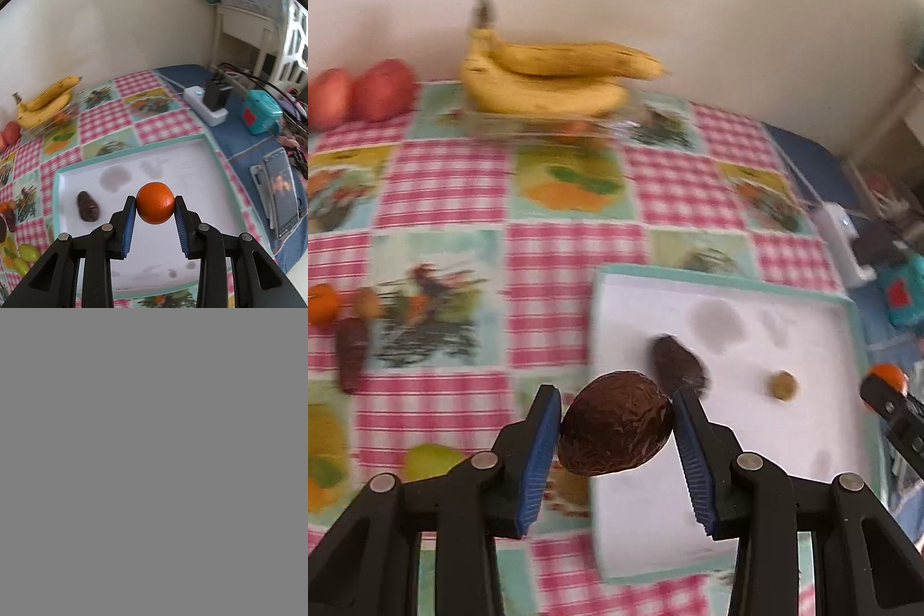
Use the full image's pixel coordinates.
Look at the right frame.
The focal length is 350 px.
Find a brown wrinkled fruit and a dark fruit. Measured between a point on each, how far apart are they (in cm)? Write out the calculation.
Brown wrinkled fruit: pixel (615, 429), depth ~ 10.9 cm
Dark fruit: pixel (677, 366), depth ~ 24.5 cm
Difference across the image ~ 4.6 cm
Depth difference = 24.5 - 10.9 = 13.6 cm
Straight-line distance = sqrt(difference across the image**2 + depth difference**2) = sqrt(4.6**2 + 13.6**2) = 14.4 cm
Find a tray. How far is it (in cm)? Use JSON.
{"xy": [726, 287], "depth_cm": 30.2}
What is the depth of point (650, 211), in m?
0.328
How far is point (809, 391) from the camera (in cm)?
29.9
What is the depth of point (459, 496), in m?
0.062
